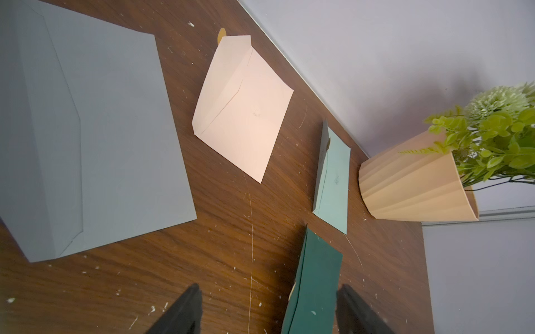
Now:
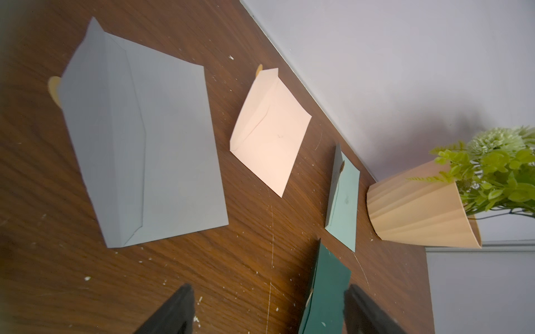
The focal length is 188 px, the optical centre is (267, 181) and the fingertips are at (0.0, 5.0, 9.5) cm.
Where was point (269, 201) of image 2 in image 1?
[246, 188]
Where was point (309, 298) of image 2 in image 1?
[296, 288]
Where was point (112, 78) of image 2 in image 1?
[28, 53]
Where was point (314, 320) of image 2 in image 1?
[303, 309]
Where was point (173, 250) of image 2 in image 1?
[127, 255]
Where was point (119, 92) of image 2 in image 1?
[38, 70]
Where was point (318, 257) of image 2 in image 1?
[304, 244]
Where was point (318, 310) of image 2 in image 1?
[307, 299]
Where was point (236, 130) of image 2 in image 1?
[199, 109]
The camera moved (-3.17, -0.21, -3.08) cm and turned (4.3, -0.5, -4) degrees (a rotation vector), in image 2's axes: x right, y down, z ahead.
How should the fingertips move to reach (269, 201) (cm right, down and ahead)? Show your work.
Same point in image 1: (246, 188)
Lens distortion: small
Without the rotation = (246, 188) rotated by (-4.3, 0.5, 4) degrees = (247, 201)
Shift in x = 247 - 269 = -22 px
Pixels from centre = 247 - 267 = -20 px
Depth = (focal length · move right - pixels from centre · move ahead) / shift = (188 · (-3.17) - (-20) · (-3.08)) / (-22) = (-595.96 - 61.6) / (-22) = -657.56 / (-22) = 29.9 cm
Right of the camera ≈ 0.4 cm
Down from the camera ≈ 3.0 cm
Offset = (right, down, depth) - fingertips = (0.4, 3.0, 29.9) - (0.0, 5.0, 9.5) = (0.4, -2.0, 20.4) cm
Would the fingertips close on that exact spot? no
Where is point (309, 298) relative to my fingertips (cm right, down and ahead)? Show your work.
Same point in image 1: (296, 288)
Lens distortion: small
Without the rotation = (296, 288) rotated by (-4.3, 0.5, 4) degrees = (291, 310)
Shift in x = 291 - 309 = -18 px
Pixels from centre = 291 - 267 = 24 px
Depth = (focal length · move right - pixels from centre · move ahead) / shift = (188 · (-3.17) - 24 · (-3.08)) / (-18) = (-595.96 - (-73.92)) / (-18) = -522.04 / (-18) = 29.0 cm
Right of the camera ≈ 6.5 cm
Down from the camera ≈ 16.9 cm
Offset = (right, down, depth) - fingertips = (6.5, 16.9, 29.0) - (0.0, 5.0, 9.5) = (6.5, 11.9, 19.5) cm
Would the fingertips close on that exact spot? no
